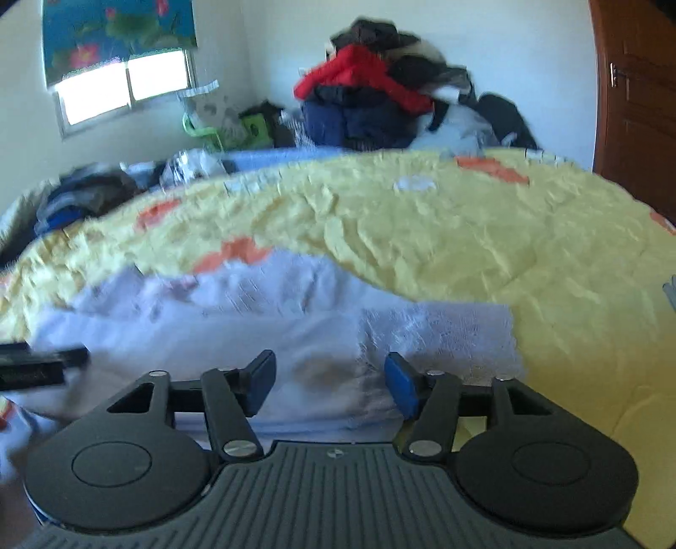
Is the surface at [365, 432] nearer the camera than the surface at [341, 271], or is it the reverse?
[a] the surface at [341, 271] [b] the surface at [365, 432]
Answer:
[b] the surface at [365, 432]
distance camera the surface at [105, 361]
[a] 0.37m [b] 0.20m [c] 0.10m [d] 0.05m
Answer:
[b] 0.20m
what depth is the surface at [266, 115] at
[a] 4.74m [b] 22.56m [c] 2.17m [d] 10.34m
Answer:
[c] 2.17m
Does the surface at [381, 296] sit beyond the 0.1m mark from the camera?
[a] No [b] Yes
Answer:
[b] Yes
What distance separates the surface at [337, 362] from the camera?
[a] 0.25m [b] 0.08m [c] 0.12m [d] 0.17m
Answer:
[d] 0.17m
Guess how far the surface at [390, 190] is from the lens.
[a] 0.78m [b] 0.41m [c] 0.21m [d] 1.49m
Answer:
[b] 0.41m
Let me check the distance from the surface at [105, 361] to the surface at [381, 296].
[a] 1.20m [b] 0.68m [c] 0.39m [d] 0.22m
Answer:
[d] 0.22m
